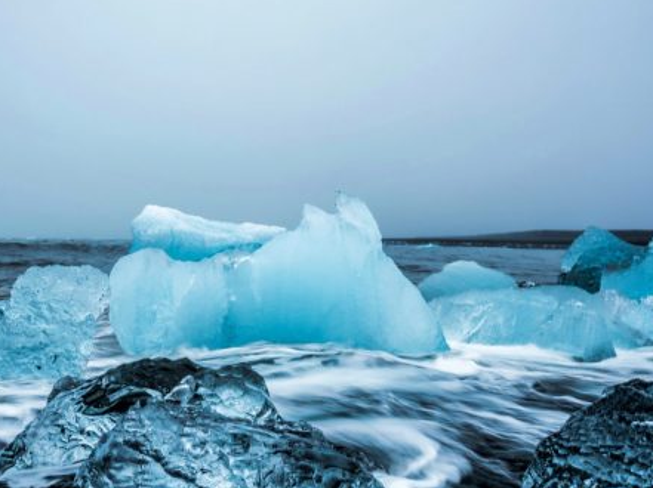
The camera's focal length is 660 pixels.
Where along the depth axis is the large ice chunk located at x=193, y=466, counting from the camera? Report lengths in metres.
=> Maybe 1.55 metres.
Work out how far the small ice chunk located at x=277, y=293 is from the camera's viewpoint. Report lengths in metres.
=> 3.56 metres.
